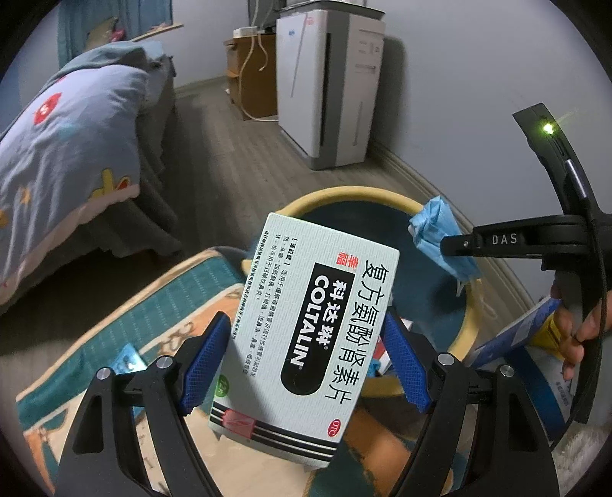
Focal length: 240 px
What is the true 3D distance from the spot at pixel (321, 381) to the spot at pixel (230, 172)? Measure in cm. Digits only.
82.7
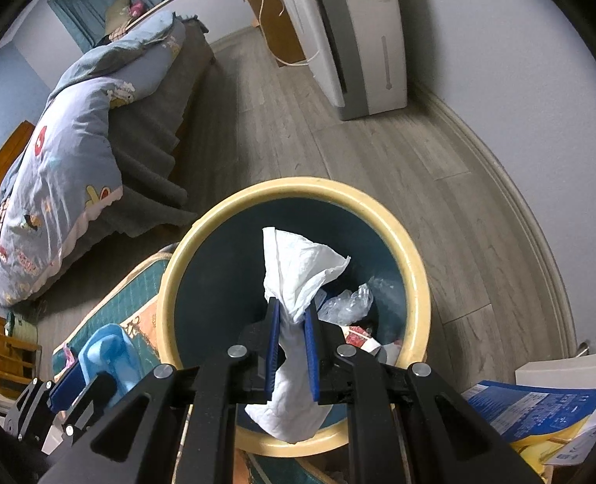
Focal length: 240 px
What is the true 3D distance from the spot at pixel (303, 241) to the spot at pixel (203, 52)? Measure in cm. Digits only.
176.9
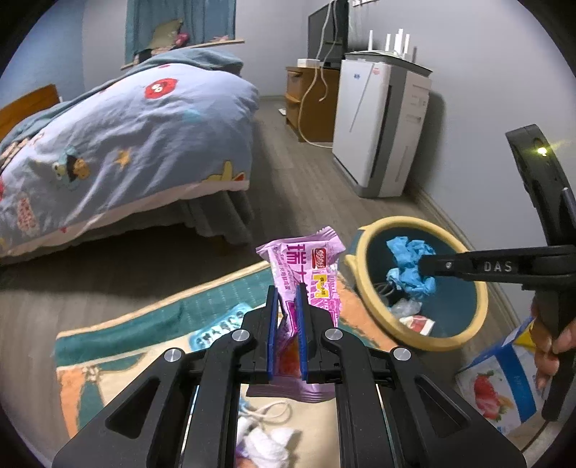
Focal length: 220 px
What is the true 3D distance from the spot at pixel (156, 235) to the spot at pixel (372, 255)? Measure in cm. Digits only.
70.0
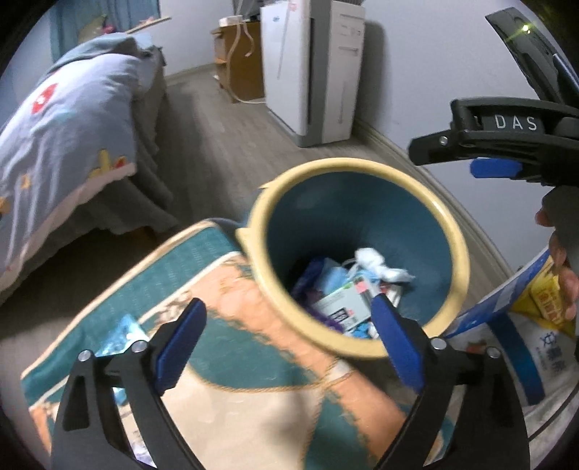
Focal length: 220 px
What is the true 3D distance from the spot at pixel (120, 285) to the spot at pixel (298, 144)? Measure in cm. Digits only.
74.2
